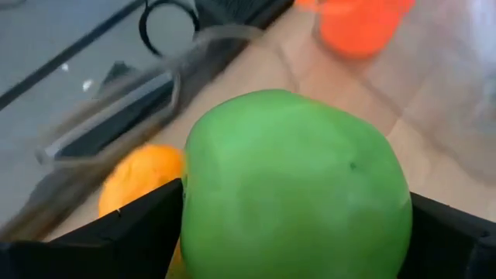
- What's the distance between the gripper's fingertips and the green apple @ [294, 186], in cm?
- Roughly 4.5cm.
